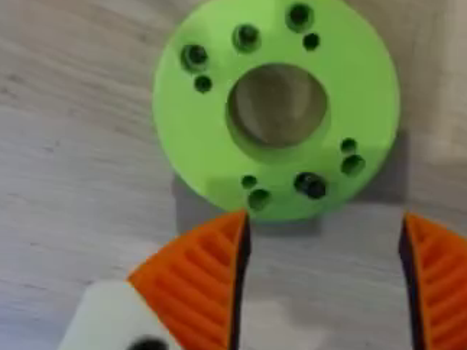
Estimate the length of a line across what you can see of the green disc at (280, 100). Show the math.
Actual size ≈ 8.9 cm
Edges: (153, 100), (398, 100)
Size in pixels = 398 − 153 = 245 px
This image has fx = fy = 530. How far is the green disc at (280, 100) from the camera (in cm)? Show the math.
Depth = focal length × actual size ÷ size in pixels = 530 × 8.9 ÷ 245 = 19.3 cm
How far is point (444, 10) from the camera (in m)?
0.202
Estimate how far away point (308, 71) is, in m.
0.207
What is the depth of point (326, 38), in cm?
18.4
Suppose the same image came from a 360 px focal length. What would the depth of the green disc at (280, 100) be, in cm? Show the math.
Depth = focal length × actual size ÷ size in pixels = 360 × 8.9 ÷ 245 = 13.1 cm
